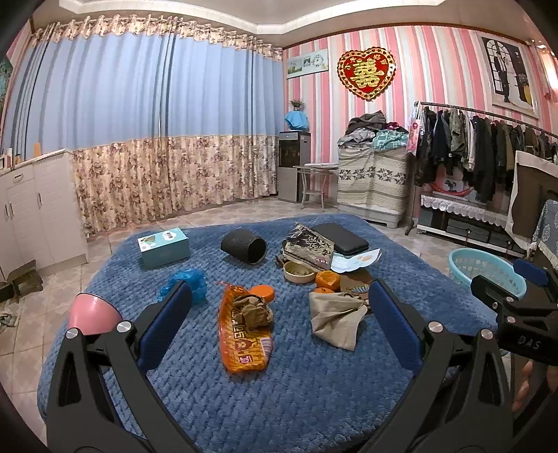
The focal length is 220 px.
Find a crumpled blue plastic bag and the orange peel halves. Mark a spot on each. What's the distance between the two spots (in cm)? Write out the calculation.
Crumpled blue plastic bag: pixel (197, 283), depth: about 30.0 cm
Orange peel halves: pixel (328, 279), depth: about 33.4 cm
Difference across the image: about 20.2 cm
Depth difference = 33.4 - 30.0 = 3.4 cm
Straight-line distance = sqrt(difference across the image^2 + depth difference^2) = sqrt(20.2^2 + 3.4^2) = 20.5 cm
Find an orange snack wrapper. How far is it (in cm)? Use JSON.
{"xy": [244, 348], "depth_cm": 22.8}
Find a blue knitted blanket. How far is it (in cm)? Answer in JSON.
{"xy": [314, 401], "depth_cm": 15.9}
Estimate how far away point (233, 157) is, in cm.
280.8
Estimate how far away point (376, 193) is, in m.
2.100
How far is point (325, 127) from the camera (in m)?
2.830
